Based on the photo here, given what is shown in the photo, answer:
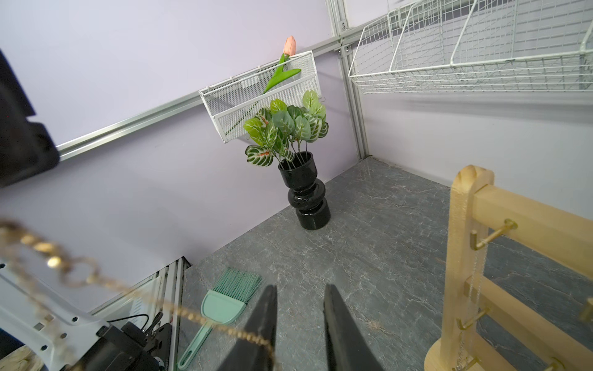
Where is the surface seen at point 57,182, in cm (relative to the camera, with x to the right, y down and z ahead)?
(-53.5, 0.5, 46.1)

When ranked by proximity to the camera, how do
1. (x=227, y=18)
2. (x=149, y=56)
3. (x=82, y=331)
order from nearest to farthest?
(x=82, y=331) < (x=149, y=56) < (x=227, y=18)

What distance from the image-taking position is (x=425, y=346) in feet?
0.98

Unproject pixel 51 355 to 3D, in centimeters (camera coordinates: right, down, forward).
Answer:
(-31.8, 21.0, 26.8)

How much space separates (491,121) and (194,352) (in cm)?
71.8

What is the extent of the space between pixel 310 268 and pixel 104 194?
0.52m

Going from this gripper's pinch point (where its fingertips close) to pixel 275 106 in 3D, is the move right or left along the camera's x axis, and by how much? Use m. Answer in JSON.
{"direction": "left", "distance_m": 0.050}

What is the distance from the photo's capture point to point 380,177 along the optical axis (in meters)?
0.65

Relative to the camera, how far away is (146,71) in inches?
18.66

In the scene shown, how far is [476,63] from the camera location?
0.26 meters

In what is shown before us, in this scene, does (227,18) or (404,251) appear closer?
(404,251)

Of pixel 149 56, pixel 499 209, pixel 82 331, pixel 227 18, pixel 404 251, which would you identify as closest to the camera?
pixel 499 209

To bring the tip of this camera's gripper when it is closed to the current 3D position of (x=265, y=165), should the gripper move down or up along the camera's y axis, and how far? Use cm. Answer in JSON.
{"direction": "up", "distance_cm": 8.0}

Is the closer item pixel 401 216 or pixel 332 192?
pixel 401 216

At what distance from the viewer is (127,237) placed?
551mm

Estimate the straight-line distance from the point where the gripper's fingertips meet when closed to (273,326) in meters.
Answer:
0.02

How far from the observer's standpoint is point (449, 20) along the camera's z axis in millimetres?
399

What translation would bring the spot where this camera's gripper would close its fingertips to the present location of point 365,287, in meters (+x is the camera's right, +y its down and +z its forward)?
(0.127, 0.139, 0.298)

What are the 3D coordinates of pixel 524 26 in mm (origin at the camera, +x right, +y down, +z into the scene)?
(349, -221, 319)

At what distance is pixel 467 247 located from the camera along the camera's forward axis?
0.531 feet

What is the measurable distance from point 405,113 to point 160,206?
0.72 meters

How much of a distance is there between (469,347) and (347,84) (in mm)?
673

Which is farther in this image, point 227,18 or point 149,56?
point 227,18

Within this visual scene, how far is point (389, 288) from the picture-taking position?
378mm

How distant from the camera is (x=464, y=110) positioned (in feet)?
1.49

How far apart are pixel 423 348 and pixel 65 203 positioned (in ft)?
2.49

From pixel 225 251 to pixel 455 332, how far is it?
54.7 centimetres
